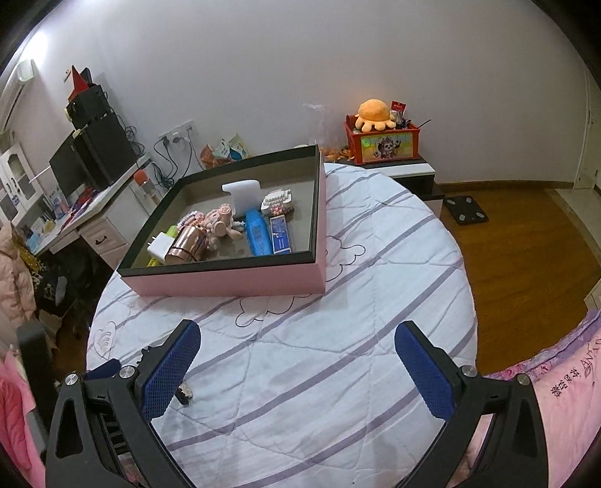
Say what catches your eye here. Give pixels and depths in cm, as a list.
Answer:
- hair clip [185, 393]: 17.1 cm
- pink box [225, 281]: 23.2 cm
- round table [376, 300]: 20.6 cm
- orange plush [374, 114]: 87.8 cm
- copper cup [186, 244]: 27.4 cm

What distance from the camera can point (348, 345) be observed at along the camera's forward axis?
0.599 ft

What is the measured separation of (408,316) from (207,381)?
0.651 feet

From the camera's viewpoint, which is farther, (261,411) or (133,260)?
(133,260)

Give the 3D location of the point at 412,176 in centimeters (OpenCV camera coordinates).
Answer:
(49.0, -30.2, 91.1)

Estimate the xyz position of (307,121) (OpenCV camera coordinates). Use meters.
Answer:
(0.037, -0.627, 1.070)

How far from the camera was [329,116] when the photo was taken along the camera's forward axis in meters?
1.010

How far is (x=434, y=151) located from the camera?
115.3 centimetres

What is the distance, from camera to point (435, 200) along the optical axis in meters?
0.966

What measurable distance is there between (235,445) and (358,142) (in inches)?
42.06

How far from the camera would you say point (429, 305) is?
0.613ft

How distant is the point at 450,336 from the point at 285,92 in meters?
1.172

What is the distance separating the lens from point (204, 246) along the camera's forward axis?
297mm

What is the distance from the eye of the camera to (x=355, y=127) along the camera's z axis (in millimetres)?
991

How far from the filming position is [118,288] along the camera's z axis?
31.0cm

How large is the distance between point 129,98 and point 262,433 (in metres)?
1.556

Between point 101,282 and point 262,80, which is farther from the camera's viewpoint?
point 101,282
